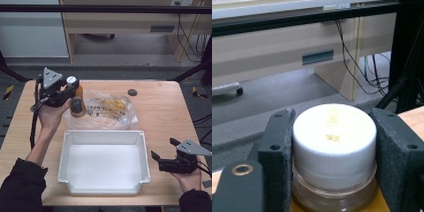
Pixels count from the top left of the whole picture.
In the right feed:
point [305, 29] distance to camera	4.6 ft
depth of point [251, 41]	4.3 ft
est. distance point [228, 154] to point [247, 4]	2.6 ft
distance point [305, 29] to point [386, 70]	2.7 ft
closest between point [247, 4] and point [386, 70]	Point [247, 4]
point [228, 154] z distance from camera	4.4 ft
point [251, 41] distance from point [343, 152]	4.3 ft
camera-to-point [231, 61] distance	4.2 ft
